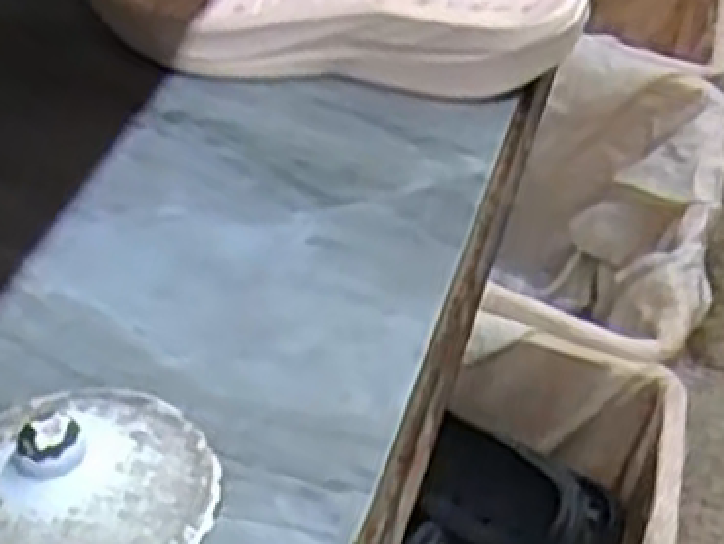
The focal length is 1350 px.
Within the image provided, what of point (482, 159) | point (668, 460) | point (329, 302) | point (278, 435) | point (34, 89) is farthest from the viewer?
point (668, 460)

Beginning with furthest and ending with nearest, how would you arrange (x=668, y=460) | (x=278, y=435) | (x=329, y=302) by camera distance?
1. (x=668, y=460)
2. (x=329, y=302)
3. (x=278, y=435)

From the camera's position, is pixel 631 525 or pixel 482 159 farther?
pixel 631 525

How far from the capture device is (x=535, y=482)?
1.071m

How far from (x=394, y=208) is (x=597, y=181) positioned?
102.7 cm

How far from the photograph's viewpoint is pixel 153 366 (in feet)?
1.752

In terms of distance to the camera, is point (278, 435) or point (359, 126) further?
point (359, 126)

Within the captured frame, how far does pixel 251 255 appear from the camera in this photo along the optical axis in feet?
1.938

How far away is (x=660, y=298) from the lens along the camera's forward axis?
1.210 meters

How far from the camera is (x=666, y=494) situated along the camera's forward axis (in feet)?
3.425

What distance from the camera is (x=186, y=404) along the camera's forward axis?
51.9 cm

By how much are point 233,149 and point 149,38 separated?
0.103 m

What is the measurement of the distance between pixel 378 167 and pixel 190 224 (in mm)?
92

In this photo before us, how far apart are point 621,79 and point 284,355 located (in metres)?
1.034

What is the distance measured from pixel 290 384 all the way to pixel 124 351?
0.237 feet

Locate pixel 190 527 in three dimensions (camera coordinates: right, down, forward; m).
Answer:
(-0.057, 0.084, 0.450)

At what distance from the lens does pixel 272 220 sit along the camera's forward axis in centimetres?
60.8

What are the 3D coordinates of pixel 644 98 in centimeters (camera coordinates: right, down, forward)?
(31.9, -19.5, 151.5)

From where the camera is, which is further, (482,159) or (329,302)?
(482,159)

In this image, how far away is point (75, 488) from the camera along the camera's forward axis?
44.3 cm

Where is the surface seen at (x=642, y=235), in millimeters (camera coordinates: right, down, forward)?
(314, -41, 1512)

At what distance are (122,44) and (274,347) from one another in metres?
0.263

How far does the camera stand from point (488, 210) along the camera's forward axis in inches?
24.54
